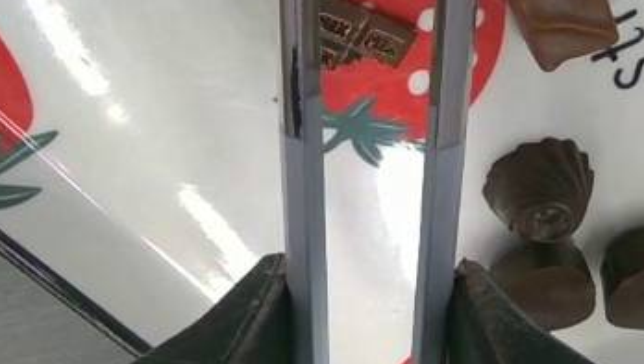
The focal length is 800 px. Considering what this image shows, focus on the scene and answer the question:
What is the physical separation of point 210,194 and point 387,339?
0.274 ft

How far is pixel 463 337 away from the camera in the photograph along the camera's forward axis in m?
0.099

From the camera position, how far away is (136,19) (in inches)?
7.17

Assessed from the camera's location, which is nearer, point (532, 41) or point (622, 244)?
point (532, 41)

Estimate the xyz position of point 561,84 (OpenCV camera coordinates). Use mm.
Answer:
(59, -24, 194)

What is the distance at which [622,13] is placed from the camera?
181 millimetres

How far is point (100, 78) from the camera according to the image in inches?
7.57

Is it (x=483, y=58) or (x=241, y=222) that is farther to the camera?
(x=241, y=222)

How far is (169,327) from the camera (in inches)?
9.61

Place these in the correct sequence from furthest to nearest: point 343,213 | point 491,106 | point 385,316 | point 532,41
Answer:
1. point 385,316
2. point 343,213
3. point 491,106
4. point 532,41

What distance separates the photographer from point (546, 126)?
0.667 feet

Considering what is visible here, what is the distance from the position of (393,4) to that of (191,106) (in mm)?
56

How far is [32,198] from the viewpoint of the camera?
21.1cm

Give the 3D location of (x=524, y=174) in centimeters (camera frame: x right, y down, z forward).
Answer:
(5.3, -0.2, 20.5)

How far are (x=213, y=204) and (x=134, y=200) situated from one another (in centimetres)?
2.1

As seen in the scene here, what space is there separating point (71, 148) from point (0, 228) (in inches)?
1.07

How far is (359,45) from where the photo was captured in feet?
0.598

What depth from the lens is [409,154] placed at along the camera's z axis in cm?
21.0

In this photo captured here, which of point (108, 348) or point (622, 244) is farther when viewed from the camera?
point (108, 348)

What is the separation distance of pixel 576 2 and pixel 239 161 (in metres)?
0.094

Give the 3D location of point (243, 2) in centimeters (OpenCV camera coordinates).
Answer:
(-1.7, -4.0, 17.9)

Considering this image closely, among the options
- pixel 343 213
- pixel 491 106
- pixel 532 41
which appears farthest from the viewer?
pixel 343 213

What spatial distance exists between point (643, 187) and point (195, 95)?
12.4 cm
